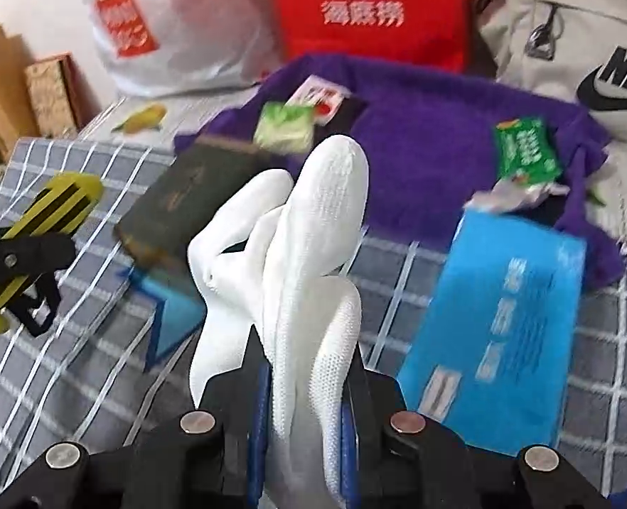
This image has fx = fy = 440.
Which sits further from the lens, the spot at pixel 493,7 or the spot at pixel 153,255?
The spot at pixel 493,7
How far would I have to move to get from the spot at pixel 427,443 to the spot at pixel 9,184 in a straight line, in inches?
24.6 in
The spot at pixel 323,476 is how far from the camera, in inches?
3.4 in
What distance separates the spot at pixel 527,29 from the spot at pixel 323,476, in inches?
18.2 in
What depth would a depth sensor at the camera report for the spot at pixel 9,184, in inches?
19.5 in
Which one is more in the foreground, the spot at pixel 83,206 or the spot at pixel 427,443?
The spot at pixel 427,443
